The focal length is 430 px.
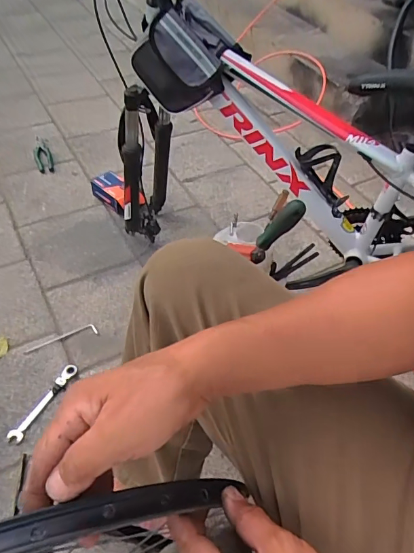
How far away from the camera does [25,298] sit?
3.250 ft

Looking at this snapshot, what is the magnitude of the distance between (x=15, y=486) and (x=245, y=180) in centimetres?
96.7

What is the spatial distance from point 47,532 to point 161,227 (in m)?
0.920

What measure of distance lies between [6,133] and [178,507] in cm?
138.0

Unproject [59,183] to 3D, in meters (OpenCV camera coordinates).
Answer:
(-0.430, -0.270, 1.258)

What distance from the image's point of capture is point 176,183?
1.330m

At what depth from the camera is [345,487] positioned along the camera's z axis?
36.8 cm

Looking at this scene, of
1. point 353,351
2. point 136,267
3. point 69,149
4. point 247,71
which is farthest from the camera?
point 69,149

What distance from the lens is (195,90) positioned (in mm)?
779

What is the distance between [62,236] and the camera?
1133 millimetres

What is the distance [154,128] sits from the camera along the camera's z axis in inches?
39.33

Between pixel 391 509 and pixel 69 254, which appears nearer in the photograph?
pixel 391 509

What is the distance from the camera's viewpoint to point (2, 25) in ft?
5.782

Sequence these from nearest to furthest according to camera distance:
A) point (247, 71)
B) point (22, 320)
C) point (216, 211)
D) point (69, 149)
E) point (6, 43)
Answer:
point (247, 71), point (22, 320), point (216, 211), point (69, 149), point (6, 43)

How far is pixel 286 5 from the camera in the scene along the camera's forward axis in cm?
149.9

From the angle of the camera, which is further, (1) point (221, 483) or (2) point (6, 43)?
(2) point (6, 43)

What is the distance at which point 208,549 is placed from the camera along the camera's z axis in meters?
0.323

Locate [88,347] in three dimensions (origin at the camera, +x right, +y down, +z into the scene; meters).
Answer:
(-0.257, 0.154, 0.939)

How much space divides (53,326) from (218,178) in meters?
0.664

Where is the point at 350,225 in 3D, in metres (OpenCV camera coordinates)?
(0.302, -0.108, 0.910)

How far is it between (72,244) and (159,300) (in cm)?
76.8

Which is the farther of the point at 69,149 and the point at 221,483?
the point at 69,149

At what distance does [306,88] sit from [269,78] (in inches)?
31.20
